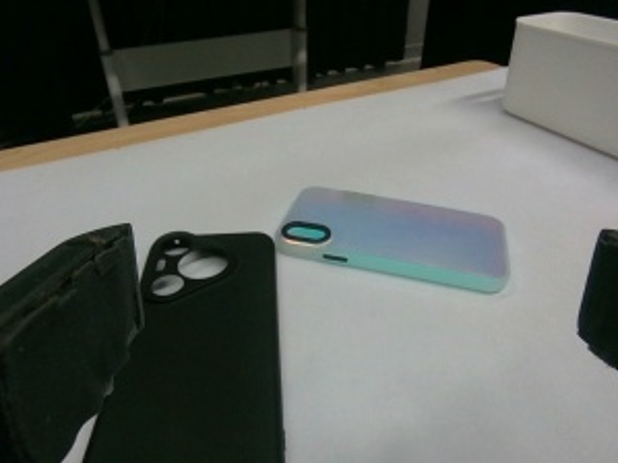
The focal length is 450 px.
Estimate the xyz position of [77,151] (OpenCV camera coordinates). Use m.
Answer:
(-0.228, -0.079, 0.445)

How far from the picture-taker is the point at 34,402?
0.061 metres

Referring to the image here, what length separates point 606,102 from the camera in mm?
390

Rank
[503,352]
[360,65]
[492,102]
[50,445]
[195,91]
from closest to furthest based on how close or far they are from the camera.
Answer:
[50,445] < [503,352] < [492,102] < [195,91] < [360,65]

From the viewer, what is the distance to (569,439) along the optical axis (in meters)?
0.190

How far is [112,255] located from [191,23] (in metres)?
1.977

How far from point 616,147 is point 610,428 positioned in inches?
11.69

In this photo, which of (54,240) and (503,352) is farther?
(54,240)

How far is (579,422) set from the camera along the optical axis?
0.643 feet

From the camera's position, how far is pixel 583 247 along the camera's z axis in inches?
11.75

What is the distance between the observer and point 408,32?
265.2cm

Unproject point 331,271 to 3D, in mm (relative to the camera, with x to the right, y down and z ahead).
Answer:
(14, 25, 279)

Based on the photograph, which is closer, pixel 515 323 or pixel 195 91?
pixel 515 323

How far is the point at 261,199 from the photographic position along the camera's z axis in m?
0.346

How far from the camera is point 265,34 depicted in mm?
1794

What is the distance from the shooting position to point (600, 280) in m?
0.081

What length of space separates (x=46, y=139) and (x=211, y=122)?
1.422 m

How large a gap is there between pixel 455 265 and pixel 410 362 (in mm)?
77

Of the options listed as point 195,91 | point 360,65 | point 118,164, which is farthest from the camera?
point 360,65

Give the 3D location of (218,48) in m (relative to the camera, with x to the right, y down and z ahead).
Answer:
(-0.349, -0.705, 1.726)

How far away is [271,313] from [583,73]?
14.40 inches

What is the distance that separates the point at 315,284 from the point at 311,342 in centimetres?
4.4

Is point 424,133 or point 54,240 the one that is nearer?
point 54,240
